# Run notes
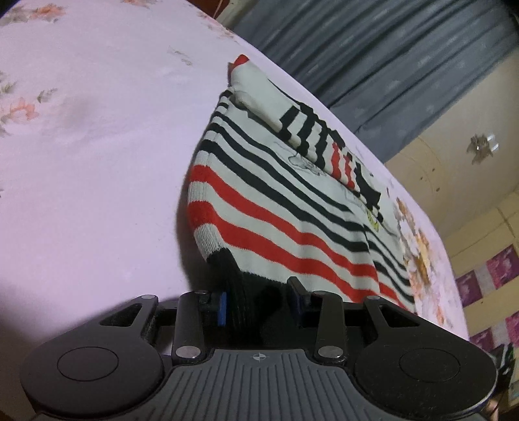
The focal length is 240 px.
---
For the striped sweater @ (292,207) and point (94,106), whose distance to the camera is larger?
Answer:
The striped sweater @ (292,207)
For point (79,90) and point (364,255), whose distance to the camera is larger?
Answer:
Point (364,255)
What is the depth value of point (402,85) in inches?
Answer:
58 inches
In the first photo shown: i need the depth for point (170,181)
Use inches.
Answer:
7 inches
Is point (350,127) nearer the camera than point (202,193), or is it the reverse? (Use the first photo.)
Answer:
Point (202,193)
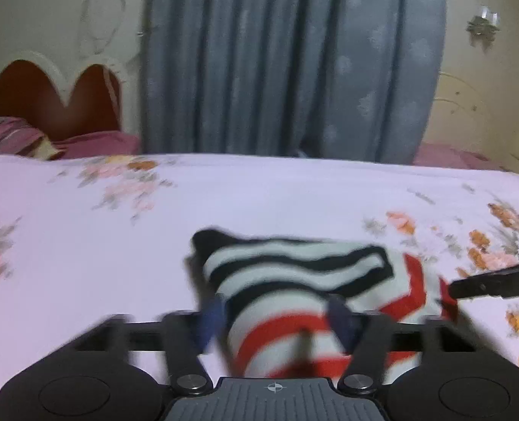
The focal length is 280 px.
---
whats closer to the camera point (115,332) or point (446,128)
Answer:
Point (115,332)
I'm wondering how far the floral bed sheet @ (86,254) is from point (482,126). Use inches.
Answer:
107 inches
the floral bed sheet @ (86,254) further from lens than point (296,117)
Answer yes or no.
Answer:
No
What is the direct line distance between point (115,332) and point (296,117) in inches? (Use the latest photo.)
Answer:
65 inches
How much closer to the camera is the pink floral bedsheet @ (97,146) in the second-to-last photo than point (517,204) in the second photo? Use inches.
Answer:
15 inches
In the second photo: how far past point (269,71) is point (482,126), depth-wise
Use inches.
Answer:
15 inches
